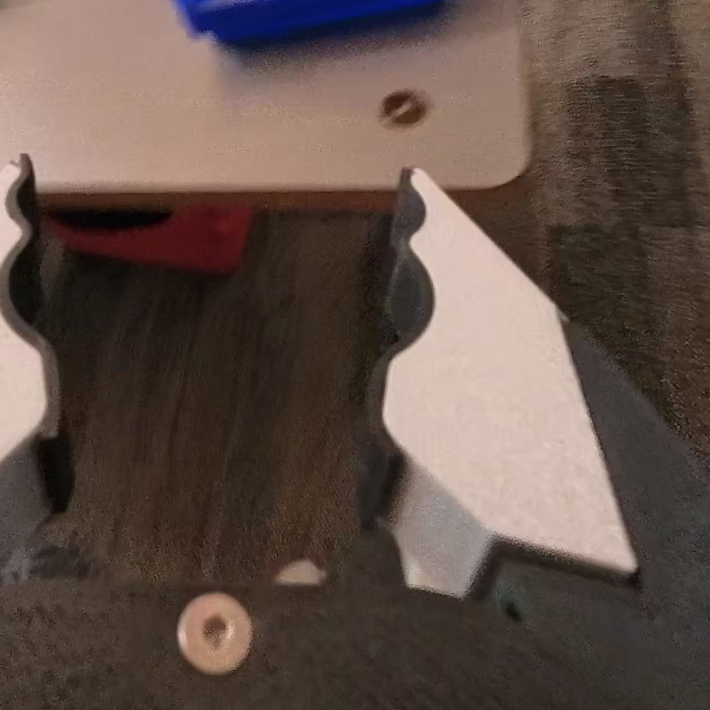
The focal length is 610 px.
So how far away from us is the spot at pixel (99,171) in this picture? Estimated at 417 mm.
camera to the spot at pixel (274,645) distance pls That's 56 mm.
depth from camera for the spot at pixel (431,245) I'd say 106 mm.
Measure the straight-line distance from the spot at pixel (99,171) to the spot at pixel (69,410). Just about 819 mm.
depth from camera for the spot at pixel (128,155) Depth: 419 mm.
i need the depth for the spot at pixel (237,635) It's 58 mm away.
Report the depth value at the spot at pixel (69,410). 1116 mm from the camera.
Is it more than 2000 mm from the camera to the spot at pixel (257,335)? Nope
